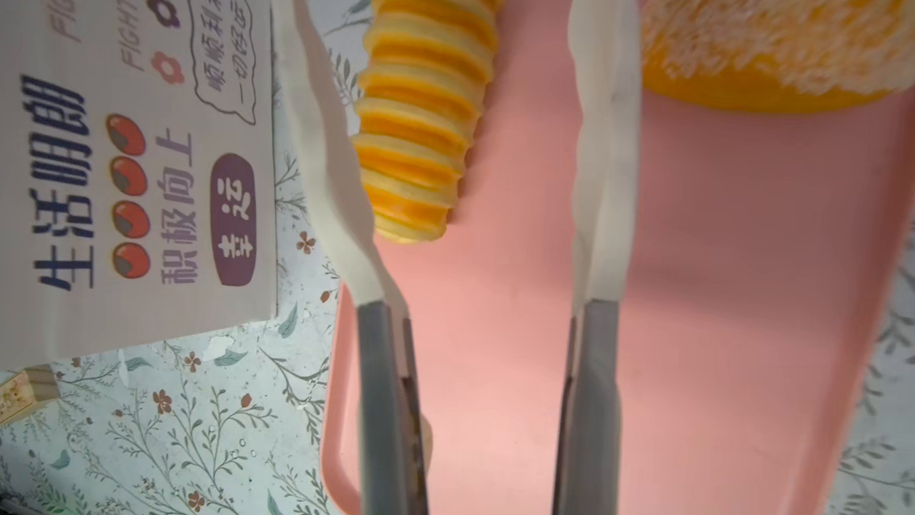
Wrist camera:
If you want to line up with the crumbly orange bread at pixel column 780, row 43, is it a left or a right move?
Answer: Right, no doubt.
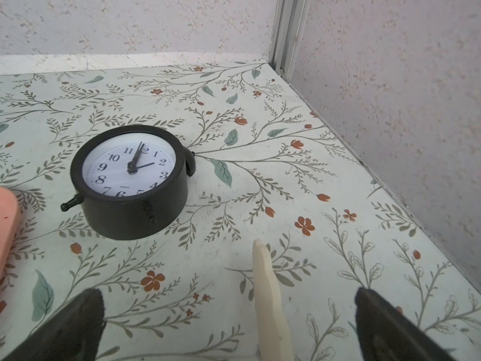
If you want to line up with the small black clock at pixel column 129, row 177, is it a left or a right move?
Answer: Left, no doubt.
